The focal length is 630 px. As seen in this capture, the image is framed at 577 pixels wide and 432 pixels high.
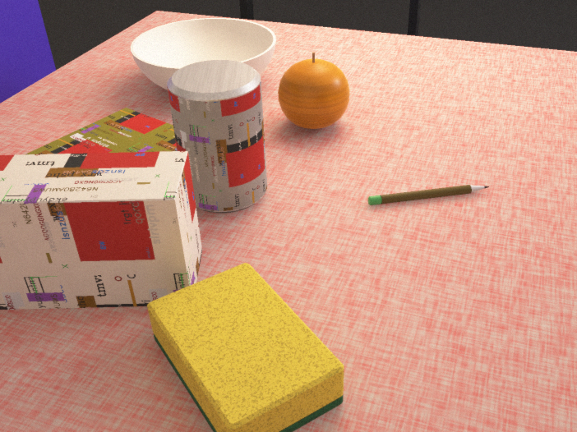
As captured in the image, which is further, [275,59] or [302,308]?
[275,59]

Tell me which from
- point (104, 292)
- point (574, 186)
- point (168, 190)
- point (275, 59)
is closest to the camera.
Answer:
point (168, 190)

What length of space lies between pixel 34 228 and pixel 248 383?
17.4 centimetres

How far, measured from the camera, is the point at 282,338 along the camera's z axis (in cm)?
36.9

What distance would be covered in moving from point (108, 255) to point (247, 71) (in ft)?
0.612

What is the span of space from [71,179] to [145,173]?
1.87 inches

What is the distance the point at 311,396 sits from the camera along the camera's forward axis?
13.59 inches

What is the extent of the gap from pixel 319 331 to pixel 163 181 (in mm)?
143

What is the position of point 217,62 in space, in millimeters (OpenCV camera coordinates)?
(-59, -126, 518)

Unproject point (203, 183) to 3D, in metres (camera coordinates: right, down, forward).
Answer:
(-0.070, -0.027, 0.514)

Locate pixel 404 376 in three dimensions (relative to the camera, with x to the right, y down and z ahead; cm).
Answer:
(7.2, 9.9, 38.3)

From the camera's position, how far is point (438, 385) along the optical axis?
377mm

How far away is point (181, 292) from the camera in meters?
0.405

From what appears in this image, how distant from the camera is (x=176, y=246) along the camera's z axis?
410 millimetres

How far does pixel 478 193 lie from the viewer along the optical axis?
21.50 inches

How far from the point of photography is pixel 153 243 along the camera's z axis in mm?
409

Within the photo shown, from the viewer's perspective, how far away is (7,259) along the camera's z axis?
1.369 ft

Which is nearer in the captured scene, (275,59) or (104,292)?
(104,292)

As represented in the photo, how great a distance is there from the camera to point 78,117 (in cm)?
69.1

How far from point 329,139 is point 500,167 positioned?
16.9cm

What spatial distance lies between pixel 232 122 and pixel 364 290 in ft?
0.534

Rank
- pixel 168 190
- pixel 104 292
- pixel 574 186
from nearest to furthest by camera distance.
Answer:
1. pixel 168 190
2. pixel 104 292
3. pixel 574 186
